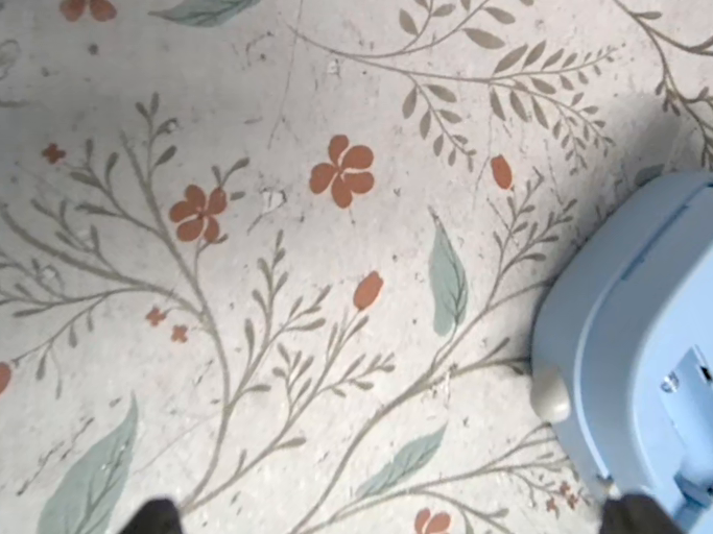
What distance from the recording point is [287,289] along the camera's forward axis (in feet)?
0.550

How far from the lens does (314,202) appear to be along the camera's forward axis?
16.7 cm

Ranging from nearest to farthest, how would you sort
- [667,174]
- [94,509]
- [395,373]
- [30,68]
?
[30,68] → [94,509] → [395,373] → [667,174]

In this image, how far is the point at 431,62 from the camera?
0.570 ft

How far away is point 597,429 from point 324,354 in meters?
0.071

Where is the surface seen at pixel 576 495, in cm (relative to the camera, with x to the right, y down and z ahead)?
(6.6, 6.1, 21.9)

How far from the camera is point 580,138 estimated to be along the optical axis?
19.9 centimetres

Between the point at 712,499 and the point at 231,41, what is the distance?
169 millimetres

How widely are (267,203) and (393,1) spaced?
0.056m

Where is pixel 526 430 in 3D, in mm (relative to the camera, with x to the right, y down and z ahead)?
(49, 42, 208)

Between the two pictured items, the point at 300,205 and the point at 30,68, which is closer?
the point at 30,68

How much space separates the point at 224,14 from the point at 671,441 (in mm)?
143

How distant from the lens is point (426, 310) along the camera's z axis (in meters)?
0.186

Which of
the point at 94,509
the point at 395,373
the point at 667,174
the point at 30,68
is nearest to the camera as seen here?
the point at 30,68

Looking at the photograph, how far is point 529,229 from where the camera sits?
0.644 ft

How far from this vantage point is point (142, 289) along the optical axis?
15.3 centimetres

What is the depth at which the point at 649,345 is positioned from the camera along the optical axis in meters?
0.170

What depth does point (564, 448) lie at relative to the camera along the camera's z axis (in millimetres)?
209

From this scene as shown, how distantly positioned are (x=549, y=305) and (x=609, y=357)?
0.082 ft

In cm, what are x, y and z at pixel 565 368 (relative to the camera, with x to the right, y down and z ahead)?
(5.4, 2.3, 18.6)

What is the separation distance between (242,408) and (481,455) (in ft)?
0.234

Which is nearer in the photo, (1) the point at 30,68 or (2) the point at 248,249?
(1) the point at 30,68

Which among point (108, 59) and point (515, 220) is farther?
point (515, 220)
